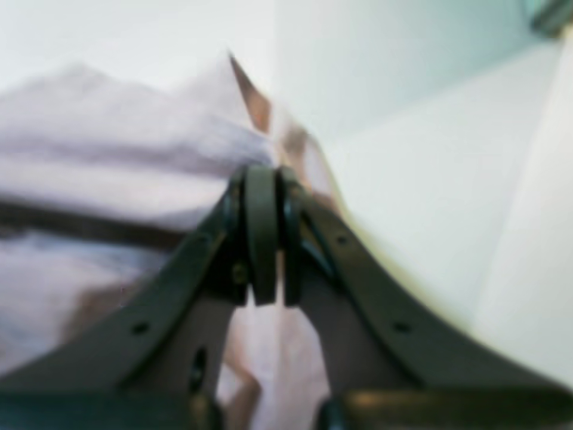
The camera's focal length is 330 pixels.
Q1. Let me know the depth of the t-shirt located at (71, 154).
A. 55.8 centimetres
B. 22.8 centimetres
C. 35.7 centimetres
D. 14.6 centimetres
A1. D

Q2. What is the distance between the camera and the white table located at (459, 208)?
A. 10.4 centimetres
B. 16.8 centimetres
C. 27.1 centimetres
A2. B

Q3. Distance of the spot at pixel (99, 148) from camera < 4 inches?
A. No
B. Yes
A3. A

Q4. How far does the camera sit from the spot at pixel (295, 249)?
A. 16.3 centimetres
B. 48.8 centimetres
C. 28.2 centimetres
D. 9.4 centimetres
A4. D

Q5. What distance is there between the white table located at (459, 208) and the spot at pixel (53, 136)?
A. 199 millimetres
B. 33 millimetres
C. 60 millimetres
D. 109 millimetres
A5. A

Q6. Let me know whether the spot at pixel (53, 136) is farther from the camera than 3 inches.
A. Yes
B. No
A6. A

